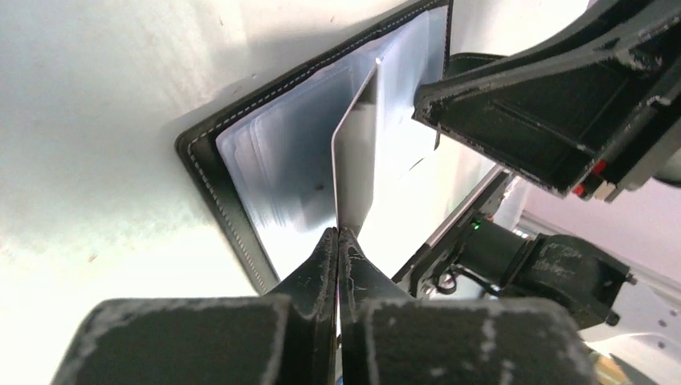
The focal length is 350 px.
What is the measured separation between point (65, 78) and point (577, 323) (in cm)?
38.8

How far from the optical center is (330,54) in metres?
0.139

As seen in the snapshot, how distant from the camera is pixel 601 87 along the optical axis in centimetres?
15.0

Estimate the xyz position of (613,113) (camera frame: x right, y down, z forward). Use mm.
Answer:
(118, -35, 148)

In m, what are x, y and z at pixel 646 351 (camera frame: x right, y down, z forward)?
(0.255, 0.132, 0.287)

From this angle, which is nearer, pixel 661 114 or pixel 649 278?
pixel 661 114

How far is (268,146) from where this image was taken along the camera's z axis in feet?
0.431

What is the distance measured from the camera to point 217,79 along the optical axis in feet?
0.361

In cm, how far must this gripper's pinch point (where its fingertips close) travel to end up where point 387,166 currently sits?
7.5

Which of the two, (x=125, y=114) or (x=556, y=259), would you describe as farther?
(x=556, y=259)

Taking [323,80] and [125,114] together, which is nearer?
[125,114]

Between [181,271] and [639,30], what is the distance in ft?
0.661

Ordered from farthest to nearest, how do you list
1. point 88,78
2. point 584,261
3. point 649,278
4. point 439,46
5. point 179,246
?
point 649,278
point 584,261
point 439,46
point 179,246
point 88,78

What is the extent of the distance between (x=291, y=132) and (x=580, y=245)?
0.328 metres

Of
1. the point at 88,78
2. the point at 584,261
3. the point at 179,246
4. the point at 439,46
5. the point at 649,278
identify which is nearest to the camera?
the point at 88,78

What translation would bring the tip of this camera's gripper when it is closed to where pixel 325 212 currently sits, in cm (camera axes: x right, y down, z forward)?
(-0.7, -0.9, 2.6)

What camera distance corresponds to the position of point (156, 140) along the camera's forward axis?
0.105 m

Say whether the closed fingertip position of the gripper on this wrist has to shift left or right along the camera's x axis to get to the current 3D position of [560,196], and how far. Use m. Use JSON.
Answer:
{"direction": "right", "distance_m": 0.104}

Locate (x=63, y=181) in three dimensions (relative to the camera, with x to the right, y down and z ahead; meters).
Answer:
(-0.075, -0.003, 0.092)

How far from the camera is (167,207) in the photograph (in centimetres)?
11.8

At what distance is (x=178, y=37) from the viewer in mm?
96

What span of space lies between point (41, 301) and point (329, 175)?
113mm

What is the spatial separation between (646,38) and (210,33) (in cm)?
15.9

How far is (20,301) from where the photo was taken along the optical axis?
0.097 m

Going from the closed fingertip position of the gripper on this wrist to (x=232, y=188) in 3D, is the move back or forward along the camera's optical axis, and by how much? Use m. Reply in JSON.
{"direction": "back", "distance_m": 0.023}

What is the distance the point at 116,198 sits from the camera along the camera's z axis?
0.104m

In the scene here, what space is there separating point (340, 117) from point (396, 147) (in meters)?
0.059
